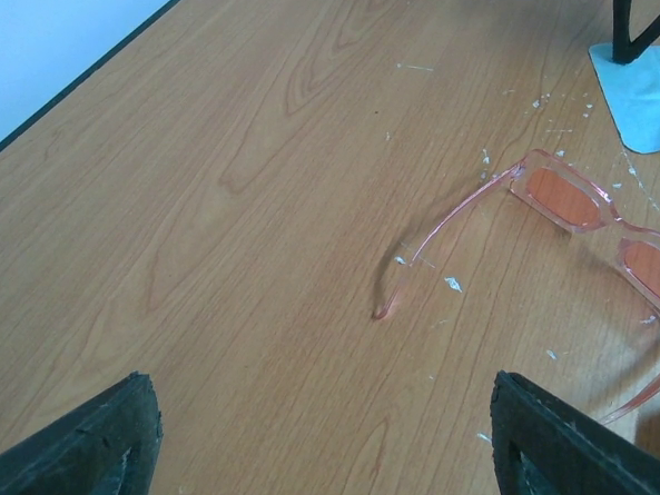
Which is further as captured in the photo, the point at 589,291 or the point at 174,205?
the point at 174,205

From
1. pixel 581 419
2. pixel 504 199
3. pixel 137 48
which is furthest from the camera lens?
pixel 137 48

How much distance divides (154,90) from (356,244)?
24.5 centimetres

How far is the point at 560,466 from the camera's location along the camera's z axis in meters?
0.07

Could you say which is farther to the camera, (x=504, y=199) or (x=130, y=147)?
(x=130, y=147)

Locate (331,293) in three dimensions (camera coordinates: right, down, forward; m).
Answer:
(0.001, 0.030, 0.288)

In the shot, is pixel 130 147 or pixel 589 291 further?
pixel 130 147

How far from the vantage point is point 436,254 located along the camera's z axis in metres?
0.30

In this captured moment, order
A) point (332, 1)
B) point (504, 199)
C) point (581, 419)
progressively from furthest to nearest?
point (332, 1)
point (504, 199)
point (581, 419)

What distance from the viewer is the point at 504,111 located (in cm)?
36.9

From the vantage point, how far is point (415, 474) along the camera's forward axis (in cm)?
23.5

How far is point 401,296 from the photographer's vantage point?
0.29 m

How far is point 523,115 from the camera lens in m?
0.37

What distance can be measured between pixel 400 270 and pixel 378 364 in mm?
65

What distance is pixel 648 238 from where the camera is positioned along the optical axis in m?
0.26

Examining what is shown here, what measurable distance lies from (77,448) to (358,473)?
7.86 inches

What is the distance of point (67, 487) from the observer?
64 millimetres

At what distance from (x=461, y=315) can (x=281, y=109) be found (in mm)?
227

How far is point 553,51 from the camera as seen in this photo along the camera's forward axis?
40.7 cm

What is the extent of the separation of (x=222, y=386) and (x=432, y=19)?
397 millimetres

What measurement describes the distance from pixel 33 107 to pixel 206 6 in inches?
8.02

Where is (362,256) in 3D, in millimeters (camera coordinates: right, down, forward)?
(22, 6, 301)

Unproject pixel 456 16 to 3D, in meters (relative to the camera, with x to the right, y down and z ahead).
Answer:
(0.128, -0.234, 0.439)
